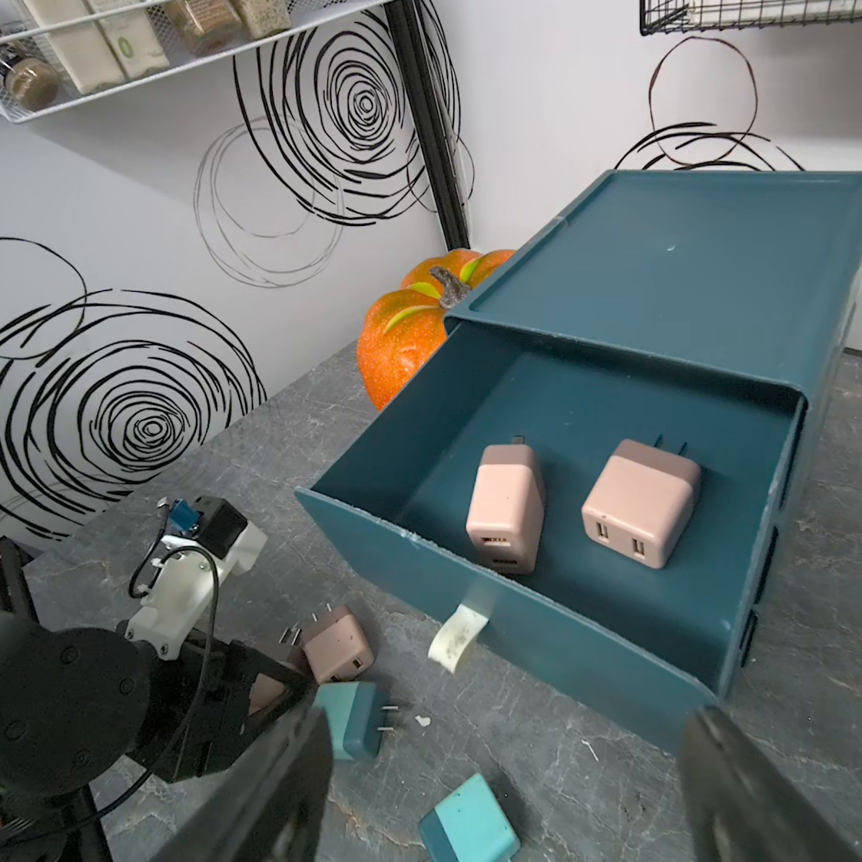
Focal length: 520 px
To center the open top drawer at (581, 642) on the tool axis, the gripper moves 0.024 metres to the right and 0.042 metres down.
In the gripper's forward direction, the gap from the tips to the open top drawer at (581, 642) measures 0.060 metres.
